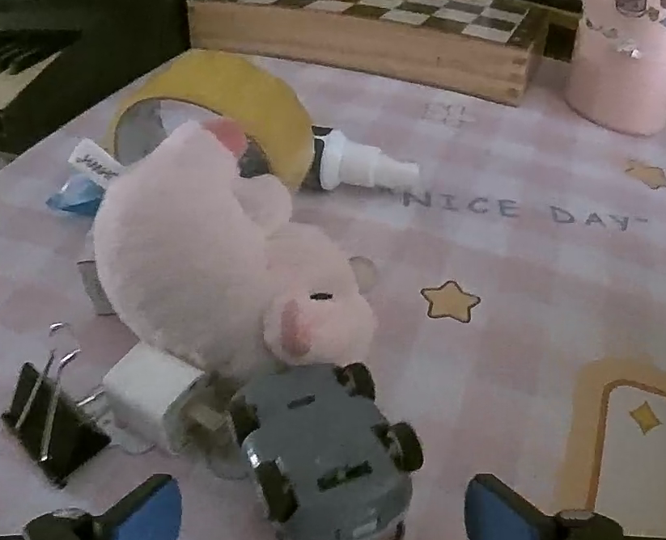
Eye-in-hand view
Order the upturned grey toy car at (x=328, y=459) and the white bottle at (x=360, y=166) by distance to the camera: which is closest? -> I'd say the upturned grey toy car.
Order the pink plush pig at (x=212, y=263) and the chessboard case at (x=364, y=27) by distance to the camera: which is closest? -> I'd say the pink plush pig.
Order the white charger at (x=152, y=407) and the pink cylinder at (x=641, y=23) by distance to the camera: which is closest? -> I'd say the white charger.
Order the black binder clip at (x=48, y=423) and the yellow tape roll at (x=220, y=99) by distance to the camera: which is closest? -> I'd say the black binder clip.
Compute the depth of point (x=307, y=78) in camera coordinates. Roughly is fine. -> Roughly 44 cm.
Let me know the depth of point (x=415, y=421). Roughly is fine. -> Its depth is about 21 cm.
